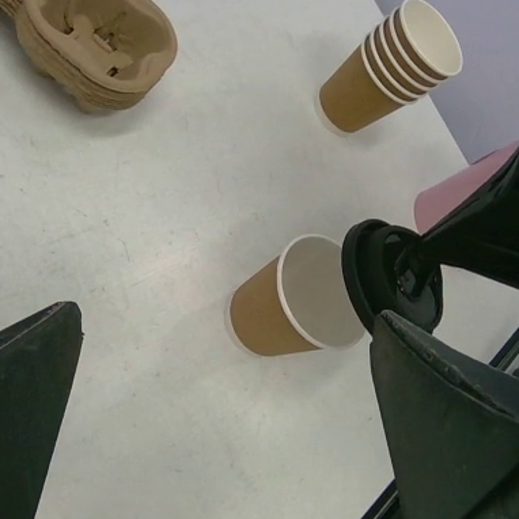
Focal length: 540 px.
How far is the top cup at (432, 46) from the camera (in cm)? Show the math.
Physical size ≈ 8.5 cm
Opposite edges: (402, 4), (454, 75)
Size in the image = √((454 − 402)² + (75 − 4)²) = 88 px
Depth = focal length × physical size ÷ size in the image = 540 × 8.5 ÷ 88 = 52.2 cm
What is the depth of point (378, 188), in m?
0.62
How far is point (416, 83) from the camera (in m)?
0.52
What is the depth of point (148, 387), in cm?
38.4
